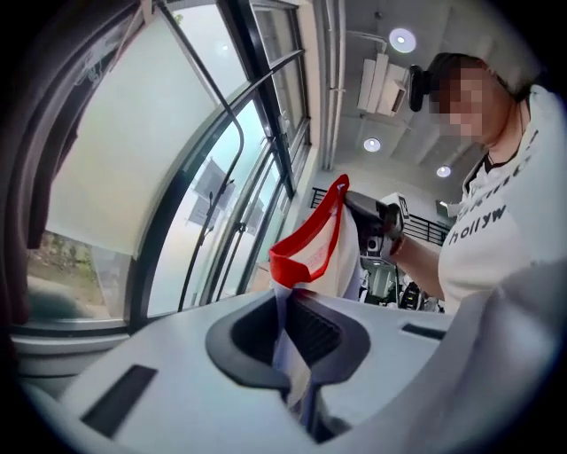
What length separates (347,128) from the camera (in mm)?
3855

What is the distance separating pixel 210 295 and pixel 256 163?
1.62 metres

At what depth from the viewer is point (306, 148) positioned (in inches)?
146.40

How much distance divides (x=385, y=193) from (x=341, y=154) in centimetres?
231.6

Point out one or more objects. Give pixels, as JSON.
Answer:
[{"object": "cloth", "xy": [291, 359]}]

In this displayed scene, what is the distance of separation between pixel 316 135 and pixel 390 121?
259.2 cm

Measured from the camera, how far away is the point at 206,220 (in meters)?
0.60

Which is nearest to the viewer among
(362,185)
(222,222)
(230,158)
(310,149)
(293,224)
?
(230,158)

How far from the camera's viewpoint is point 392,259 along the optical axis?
228 mm

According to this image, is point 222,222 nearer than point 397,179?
Yes

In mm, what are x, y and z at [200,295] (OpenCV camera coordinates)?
(-849, 780, 1170)

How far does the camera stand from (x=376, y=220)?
0.720 ft

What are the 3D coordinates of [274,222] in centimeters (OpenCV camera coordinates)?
(-14.6, 0.8, 267.2)

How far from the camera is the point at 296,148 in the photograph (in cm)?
265.0

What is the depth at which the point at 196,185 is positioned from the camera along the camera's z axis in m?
0.90

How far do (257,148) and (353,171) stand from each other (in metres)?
4.36

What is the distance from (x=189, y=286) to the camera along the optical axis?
1.03m

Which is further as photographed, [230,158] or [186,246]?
[230,158]
